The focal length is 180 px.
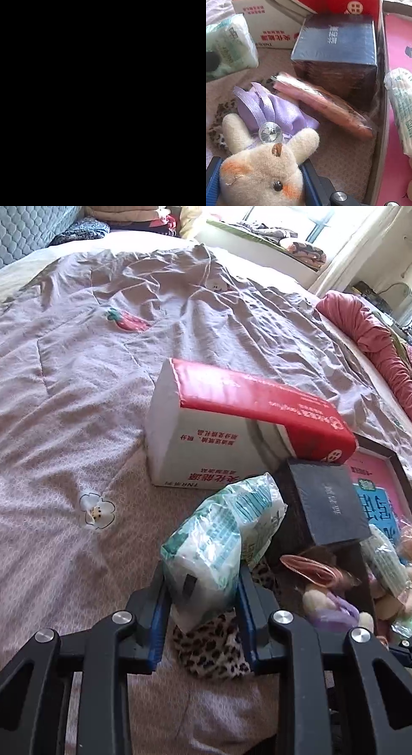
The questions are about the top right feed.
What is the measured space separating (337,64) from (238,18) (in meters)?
0.102

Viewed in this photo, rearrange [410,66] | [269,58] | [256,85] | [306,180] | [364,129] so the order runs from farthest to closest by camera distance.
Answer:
1. [269,58]
2. [410,66]
3. [364,129]
4. [256,85]
5. [306,180]

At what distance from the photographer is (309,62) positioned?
15.1cm

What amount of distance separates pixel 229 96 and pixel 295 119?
5.13 inches

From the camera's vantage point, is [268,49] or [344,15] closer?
[344,15]

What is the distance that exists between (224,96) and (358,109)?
0.161 metres

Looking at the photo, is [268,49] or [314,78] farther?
[268,49]

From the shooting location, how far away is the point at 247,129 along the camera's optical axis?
0.359 ft

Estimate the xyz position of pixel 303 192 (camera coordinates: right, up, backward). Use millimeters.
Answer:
(-1, -49, -92)

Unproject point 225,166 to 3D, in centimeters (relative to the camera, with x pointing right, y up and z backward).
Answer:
(-4.5, -3.5, -9.0)

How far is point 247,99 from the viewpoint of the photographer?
0.113m

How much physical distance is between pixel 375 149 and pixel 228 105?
0.513 feet

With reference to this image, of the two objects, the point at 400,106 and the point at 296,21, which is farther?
the point at 296,21

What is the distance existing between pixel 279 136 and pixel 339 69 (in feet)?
0.250

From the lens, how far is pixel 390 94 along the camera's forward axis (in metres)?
0.145

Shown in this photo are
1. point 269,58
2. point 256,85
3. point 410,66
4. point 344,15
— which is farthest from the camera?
point 269,58

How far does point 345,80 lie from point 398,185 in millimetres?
104

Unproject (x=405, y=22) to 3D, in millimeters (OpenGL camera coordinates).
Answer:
(150, 116, -227)

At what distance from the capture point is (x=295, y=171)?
0.304ft

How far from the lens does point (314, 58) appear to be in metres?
0.150

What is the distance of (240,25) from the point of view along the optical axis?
0.497 ft

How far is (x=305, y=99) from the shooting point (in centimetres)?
14.6

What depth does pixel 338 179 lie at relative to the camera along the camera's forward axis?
0.153 meters
